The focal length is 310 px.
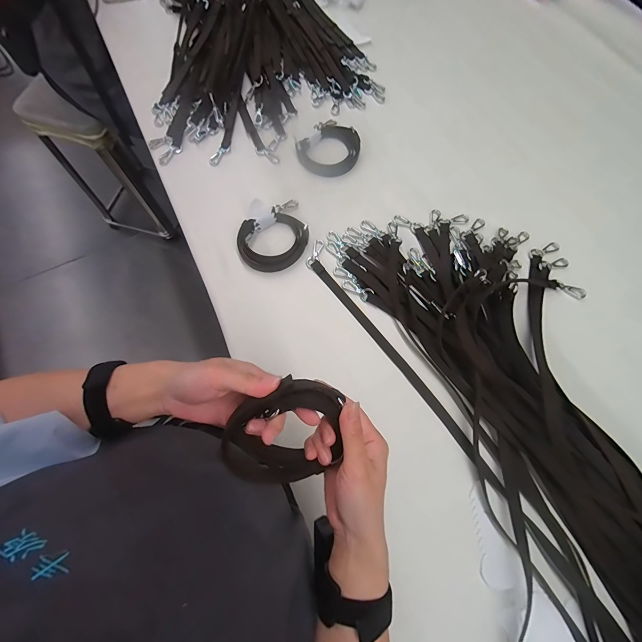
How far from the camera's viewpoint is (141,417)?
0.306m

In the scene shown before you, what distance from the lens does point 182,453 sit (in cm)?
29.6

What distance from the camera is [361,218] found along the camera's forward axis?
57.3 cm

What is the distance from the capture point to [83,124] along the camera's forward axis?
103.9cm

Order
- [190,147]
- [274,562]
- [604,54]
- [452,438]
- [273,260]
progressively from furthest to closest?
1. [604,54]
2. [190,147]
3. [273,260]
4. [452,438]
5. [274,562]

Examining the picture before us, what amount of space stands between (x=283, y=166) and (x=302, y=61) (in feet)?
0.971

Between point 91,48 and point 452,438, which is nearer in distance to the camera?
point 452,438

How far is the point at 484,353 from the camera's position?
1.465 feet

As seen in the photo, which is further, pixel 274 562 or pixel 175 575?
pixel 274 562

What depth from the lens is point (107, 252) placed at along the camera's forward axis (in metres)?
1.536

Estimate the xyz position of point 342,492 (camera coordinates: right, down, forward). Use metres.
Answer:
(0.019, 0.147, 0.267)

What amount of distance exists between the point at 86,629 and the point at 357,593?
200 millimetres

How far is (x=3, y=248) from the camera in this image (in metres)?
1.631

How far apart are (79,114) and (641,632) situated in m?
1.729

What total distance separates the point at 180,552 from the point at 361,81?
88.0cm

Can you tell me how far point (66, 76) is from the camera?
898 mm

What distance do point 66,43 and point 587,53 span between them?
136.0cm

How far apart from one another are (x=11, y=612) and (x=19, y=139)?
2.341m

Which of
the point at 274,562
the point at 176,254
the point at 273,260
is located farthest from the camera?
the point at 176,254

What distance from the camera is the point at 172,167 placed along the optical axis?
61.4cm

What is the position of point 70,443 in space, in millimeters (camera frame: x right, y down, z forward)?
(-213, 104, 265)

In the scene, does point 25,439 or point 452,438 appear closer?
point 25,439

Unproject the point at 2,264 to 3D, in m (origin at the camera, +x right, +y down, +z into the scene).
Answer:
(-1.598, -0.285, 1.562)
